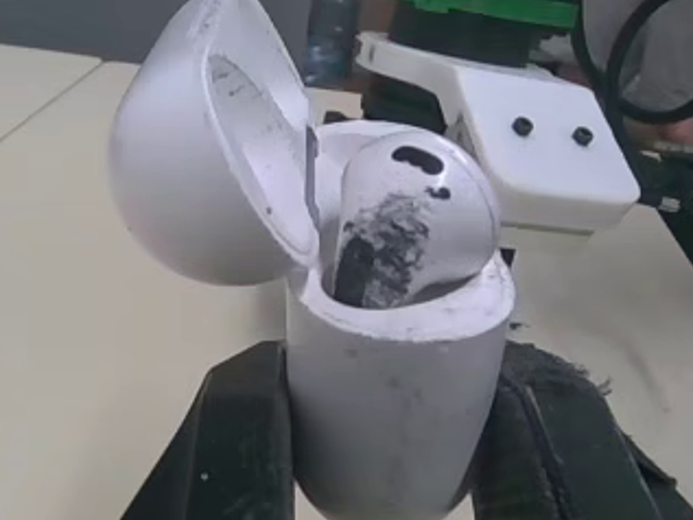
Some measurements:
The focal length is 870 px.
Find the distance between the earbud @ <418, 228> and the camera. 7.1 centimetres
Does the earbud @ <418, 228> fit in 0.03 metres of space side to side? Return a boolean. true
